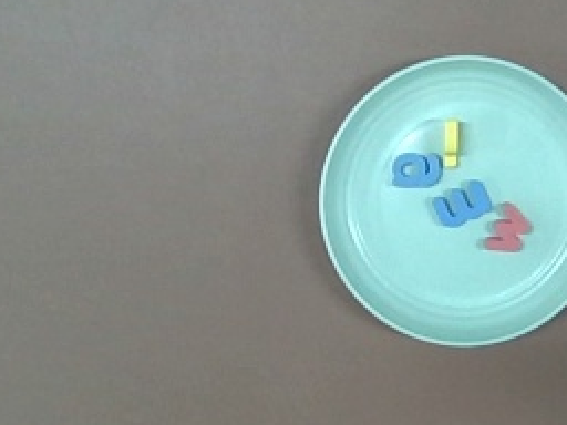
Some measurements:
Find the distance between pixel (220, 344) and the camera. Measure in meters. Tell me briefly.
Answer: Seen from the camera, pixel (220, 344) lies at a depth of 0.639 metres.
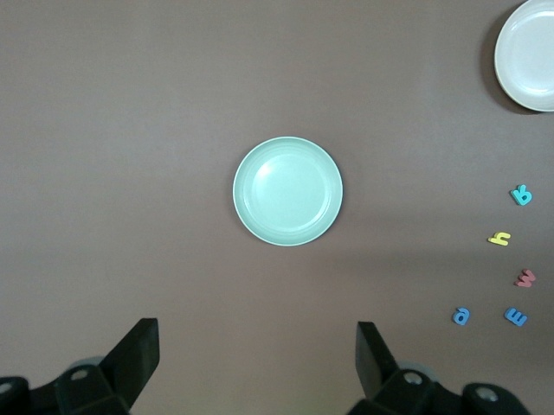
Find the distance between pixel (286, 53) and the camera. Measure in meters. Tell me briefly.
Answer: Seen from the camera, pixel (286, 53) lies at a depth of 0.609 metres.
